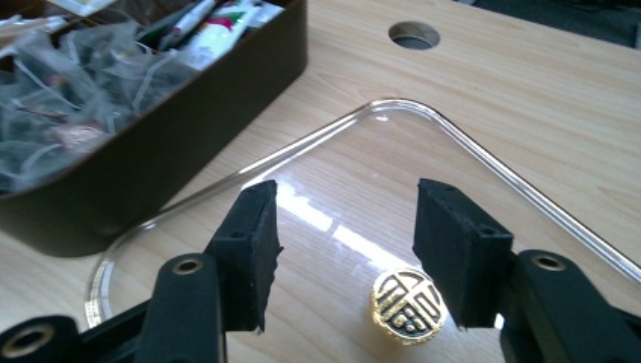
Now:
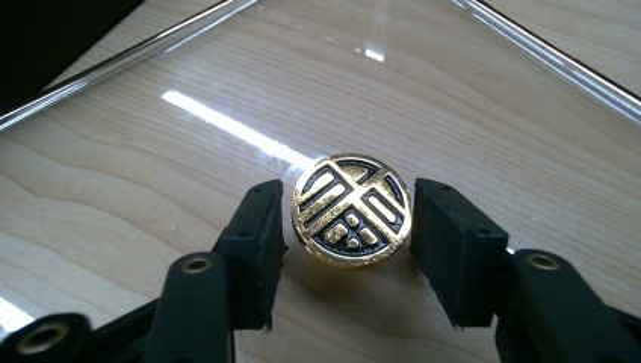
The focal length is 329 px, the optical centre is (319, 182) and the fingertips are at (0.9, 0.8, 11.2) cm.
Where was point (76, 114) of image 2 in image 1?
[205, 213]
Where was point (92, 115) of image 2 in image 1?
[217, 216]
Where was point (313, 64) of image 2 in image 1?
[369, 187]
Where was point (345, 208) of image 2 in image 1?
[404, 304]
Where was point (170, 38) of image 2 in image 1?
[270, 160]
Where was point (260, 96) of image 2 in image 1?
[334, 209]
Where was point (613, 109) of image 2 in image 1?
[572, 236]
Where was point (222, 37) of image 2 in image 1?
[305, 161]
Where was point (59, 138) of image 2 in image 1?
[194, 231]
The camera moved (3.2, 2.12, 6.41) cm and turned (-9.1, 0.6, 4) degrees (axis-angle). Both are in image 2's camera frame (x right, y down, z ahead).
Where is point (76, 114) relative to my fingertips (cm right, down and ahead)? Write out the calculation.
Match in image 1: (205, 213)
Lens distortion: small
Corrected for the turn = (205, 213) rotated by (9.1, -0.6, -4) degrees = (202, 169)
Shift in x = 202 - 76 = 126 px
Pixels from centre = 202 - 319 = -117 px
Depth = (focal length · move right - pixels from centre · move ahead) / shift = (329 · 3.2 - (-117) · 6.41) / 126 = (1052.8 - (-749.97)) / 126 = 1802.77 / 126 = 14.3 cm
Right of the camera = (x - centre x) · depth / focal length = (76 - 319) · 14.3 / 329 = -10.6 cm
Down from the camera = (y - centre y) · depth / focal length = (114 - 182) · 14.3 / 329 = -3.0 cm
From the fingertips = (right, down, depth) - fingertips = (-10.6, -3.0, 14.3) - (0.9, 0.8, 11.2) = (-11.5, -3.8, 3.1) cm
Would the fingertips close on that exact spot? no
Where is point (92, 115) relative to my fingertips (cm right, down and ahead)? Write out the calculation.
Match in image 1: (217, 216)
Lens distortion: small
Corrected for the turn = (217, 216) rotated by (9.1, -0.6, -4) degrees = (215, 171)
Shift in x = 215 - 92 = 123 px
Pixels from centre = 215 - 319 = -104 px
Depth = (focal length · move right - pixels from centre · move ahead) / shift = (329 · 3.2 - (-104) · 6.41) / 123 = (1052.8 - (-666.64)) / 123 = 1719.44 / 123 = 14.0 cm
Right of the camera = (x - centre x) · depth / focal length = (92 - 319) · 14.0 / 329 = -9.7 cm
Down from the camera = (y - centre y) · depth / focal length = (115 - 182) · 14.0 / 329 = -2.9 cm
From the fingertips = (right, down, depth) - fingertips = (-9.7, -2.9, 14.0) - (0.9, 0.8, 11.2) = (-10.6, -3.7, 2.8) cm
Would the fingertips close on that exact spot? no
